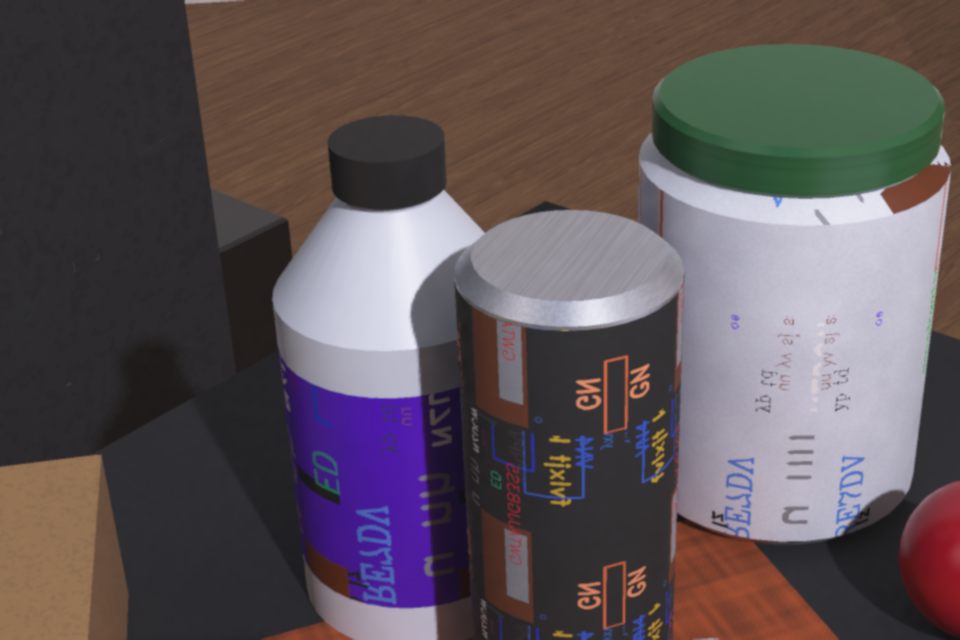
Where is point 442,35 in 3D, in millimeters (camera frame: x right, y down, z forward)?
(-85, -647, 3545)

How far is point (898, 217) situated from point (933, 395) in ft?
0.47

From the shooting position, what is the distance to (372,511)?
0.42 meters

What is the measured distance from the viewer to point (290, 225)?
273.6cm

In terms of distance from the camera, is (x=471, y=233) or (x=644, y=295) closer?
(x=644, y=295)

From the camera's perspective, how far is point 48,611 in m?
0.38

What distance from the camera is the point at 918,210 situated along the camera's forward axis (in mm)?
424

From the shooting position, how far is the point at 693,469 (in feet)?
1.54

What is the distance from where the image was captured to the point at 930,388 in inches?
21.57

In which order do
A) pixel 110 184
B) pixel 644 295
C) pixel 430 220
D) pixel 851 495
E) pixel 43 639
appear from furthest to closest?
1. pixel 110 184
2. pixel 851 495
3. pixel 430 220
4. pixel 43 639
5. pixel 644 295

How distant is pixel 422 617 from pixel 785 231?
0.479 ft

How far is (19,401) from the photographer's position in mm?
825

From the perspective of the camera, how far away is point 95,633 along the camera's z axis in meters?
0.39

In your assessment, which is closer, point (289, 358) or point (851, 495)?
point (289, 358)

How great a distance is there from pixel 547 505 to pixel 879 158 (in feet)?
0.44

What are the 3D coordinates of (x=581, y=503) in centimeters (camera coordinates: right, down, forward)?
(2.4, 4.3, 36.2)

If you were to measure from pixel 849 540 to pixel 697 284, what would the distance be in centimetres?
10.1
